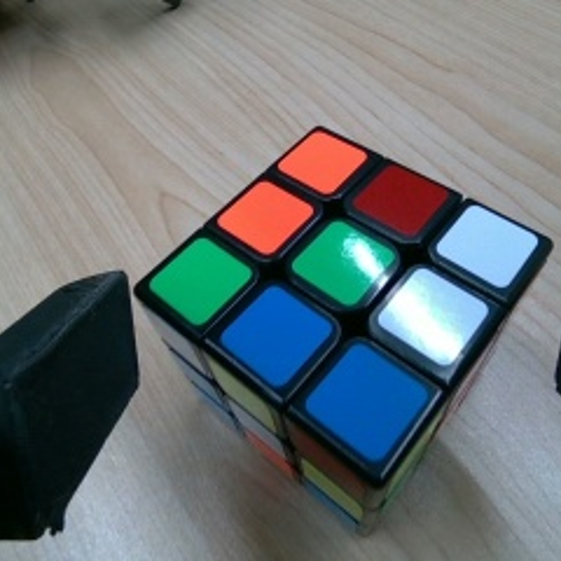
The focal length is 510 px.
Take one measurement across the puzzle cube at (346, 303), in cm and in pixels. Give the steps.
Physical span ≈ 5.6 cm
Edges: (220, 211), (464, 389)
Apparent span = √((464 - 220)² + (389 - 211)²) = 302 px
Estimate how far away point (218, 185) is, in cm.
18.4
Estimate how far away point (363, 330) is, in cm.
8.3
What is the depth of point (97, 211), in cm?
18.1
